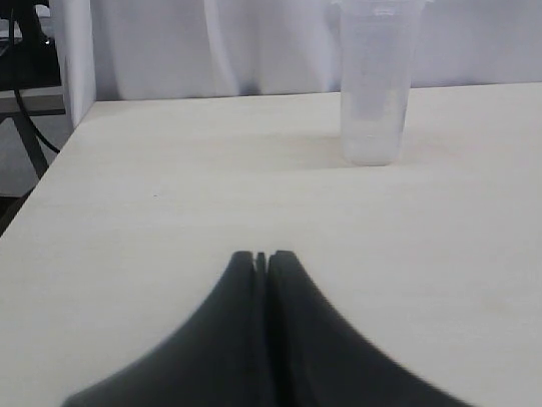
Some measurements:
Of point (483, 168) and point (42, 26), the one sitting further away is point (42, 26).
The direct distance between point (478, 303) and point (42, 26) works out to 71.6 centimeters.
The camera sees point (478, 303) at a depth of 35.9 centimeters.
